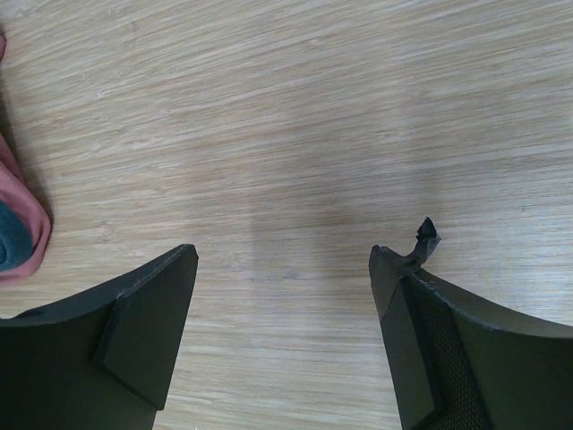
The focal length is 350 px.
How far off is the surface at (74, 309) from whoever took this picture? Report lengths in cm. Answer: Approx. 8 centimeters.
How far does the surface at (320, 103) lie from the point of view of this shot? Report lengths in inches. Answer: Approx. 7 inches.
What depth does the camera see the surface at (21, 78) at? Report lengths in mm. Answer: Approx. 272 millimeters.
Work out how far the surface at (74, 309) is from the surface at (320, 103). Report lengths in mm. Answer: Approx. 150 millimeters.
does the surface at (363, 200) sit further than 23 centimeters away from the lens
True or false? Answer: False.
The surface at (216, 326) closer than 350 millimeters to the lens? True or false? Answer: True.
